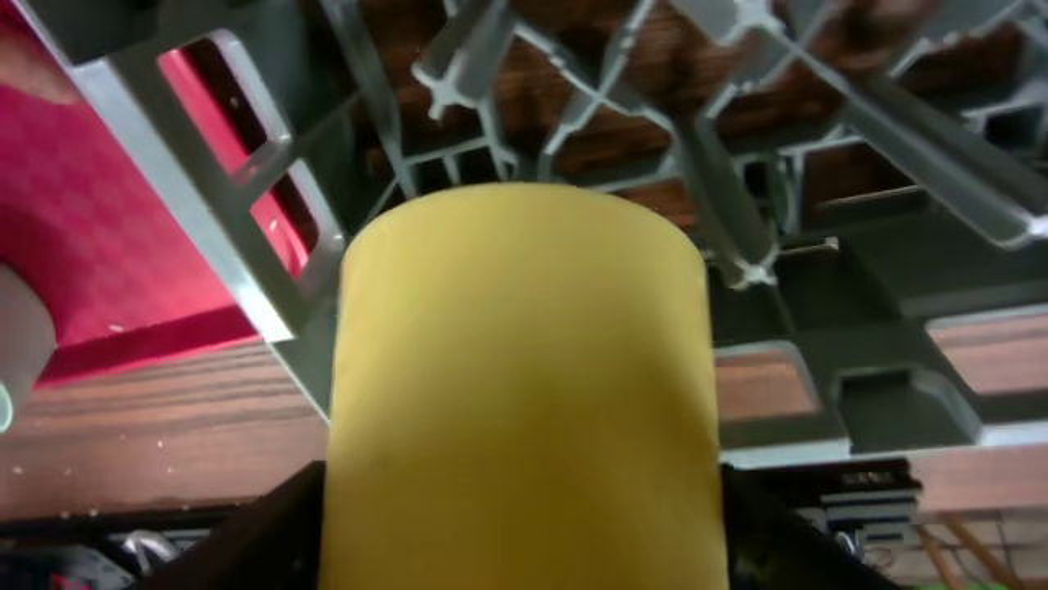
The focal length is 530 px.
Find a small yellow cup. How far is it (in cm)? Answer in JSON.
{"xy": [524, 377], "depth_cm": 6.8}
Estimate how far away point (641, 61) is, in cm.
16.2
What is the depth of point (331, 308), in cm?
13.9
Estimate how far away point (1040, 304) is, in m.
0.139
